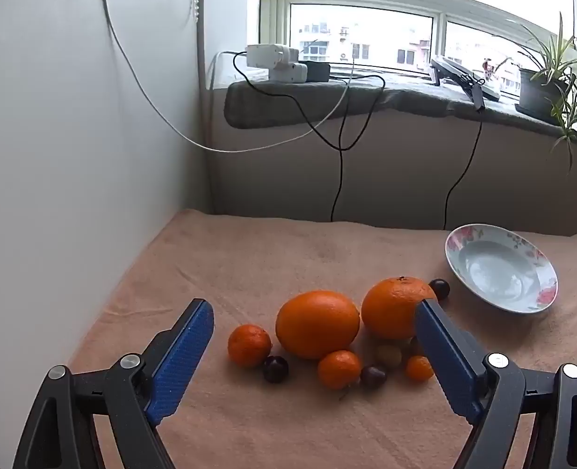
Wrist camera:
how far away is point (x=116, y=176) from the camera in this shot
From the lens, point (x=116, y=176) is about 303 mm away.
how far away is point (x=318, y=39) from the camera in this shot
From the lens, point (x=318, y=39) is about 1050 mm away.
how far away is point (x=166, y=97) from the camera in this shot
From the lens, point (x=166, y=97) is about 385 mm away.
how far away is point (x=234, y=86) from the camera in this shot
From the lens, point (x=234, y=86) is about 481 mm away.
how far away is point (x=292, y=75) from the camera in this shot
From the lens, point (x=292, y=75) is about 480 mm away.
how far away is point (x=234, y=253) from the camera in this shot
From the lens, point (x=234, y=253) is about 386 mm away.
